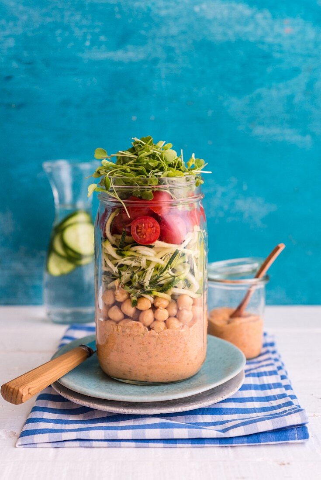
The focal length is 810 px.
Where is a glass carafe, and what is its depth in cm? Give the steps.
Position in the image: (70, 245)
Edges: (70, 162), (70, 322)
Apparent size = 322 − 162 = 160 px
True size ≈ 18.6 cm
Distance from the camera = focal length × true size ÷ apparent size = 810 × 18.6 ÷ 160 = 94.2 cm
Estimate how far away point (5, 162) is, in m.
0.994
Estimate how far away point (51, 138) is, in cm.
98.9
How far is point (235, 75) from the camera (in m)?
0.975
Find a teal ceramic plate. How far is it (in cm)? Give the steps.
Position in the image: (156, 406)
Edges: (62, 396), (241, 385)
Apparent size = √((241 − 62)² + (396 − 385)²) = 179 px
True size ≈ 14.8 cm
Distance from the camera = focal length × true size ÷ apparent size = 810 × 14.8 ÷ 179 = 67.0 cm
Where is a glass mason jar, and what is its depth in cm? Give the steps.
Position in the image: (151, 281)
Edges: (149, 382), (152, 179)
Apparent size = √((152 − 149)² + (382 − 179)²) = 203 px
True size ≈ 17.3 cm
Distance from the camera = focal length × true size ÷ apparent size = 810 × 17.3 ÷ 203 = 69.0 cm
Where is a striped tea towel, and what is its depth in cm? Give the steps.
Position in the image: (189, 428)
Edges: (23, 428), (300, 406)
Apparent size = √((300 − 23)² + (428 − 406)²) = 278 px
True size ≈ 22.5 cm
Distance from the camera = focal length × true size ÷ apparent size = 810 × 22.5 ÷ 278 = 65.6 cm
